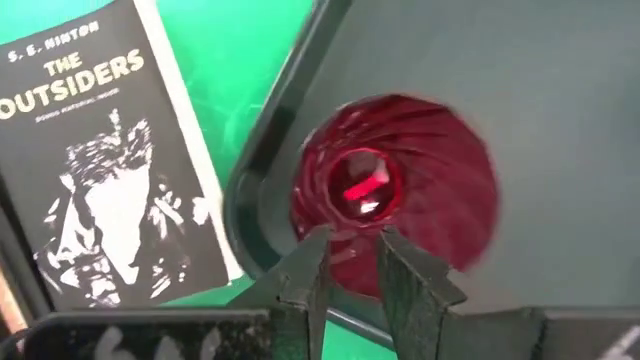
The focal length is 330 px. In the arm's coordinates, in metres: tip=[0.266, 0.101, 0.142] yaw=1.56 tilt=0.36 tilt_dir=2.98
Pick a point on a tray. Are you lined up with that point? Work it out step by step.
Tray: pixel (527, 61)
Where the gripper would land: (339, 224)
Error right in the picture ~ 0.164 m
Error up in the picture ~ 0.121 m
Picture right, in the arm's axes = (cos(yaw), sin(yaw)) = (cos(1.56), sin(1.56)) = (0.011, 1.000)
Picture up, in the arm's axes = (-sin(yaw), cos(yaw)) = (-1.000, 0.011)
Move = error right * picture right + error up * picture up = 0.164 * (0.011, 1.000) + 0.121 * (-1.000, 0.011) = (-0.119, 0.165) m
Goal = tip + move = (0.266, 0.101) + (-0.119, 0.165) = (0.147, 0.266) m
Length of the move = sqrt((-0.119)**2 + 0.165**2) = 0.203 m
Lined up (within 0.02 m)? 0.203 >= 0.02, so no
